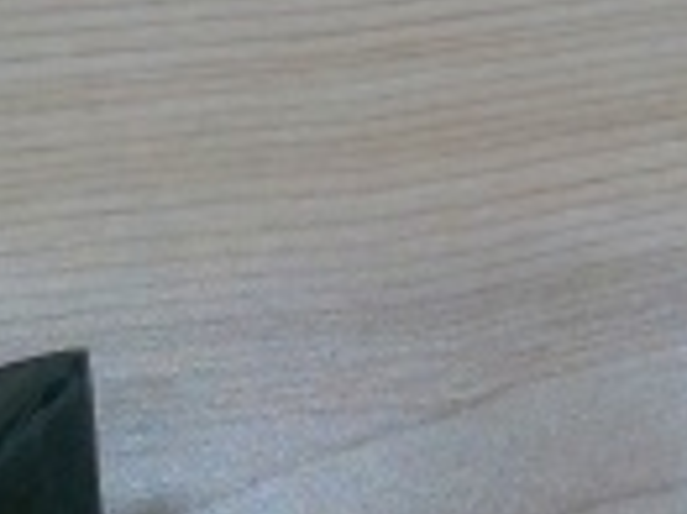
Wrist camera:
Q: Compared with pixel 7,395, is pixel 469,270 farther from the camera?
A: Yes.
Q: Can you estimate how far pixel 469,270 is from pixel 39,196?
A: 4.7 centimeters.
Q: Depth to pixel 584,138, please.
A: 12.8 centimeters.
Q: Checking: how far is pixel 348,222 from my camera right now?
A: 12.3 centimeters.
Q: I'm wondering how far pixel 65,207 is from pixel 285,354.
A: 3.1 centimeters.
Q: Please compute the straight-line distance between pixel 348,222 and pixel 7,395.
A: 5.0 centimeters.
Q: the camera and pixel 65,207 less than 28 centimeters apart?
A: Yes.
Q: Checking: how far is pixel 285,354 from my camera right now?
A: 11.4 centimeters.
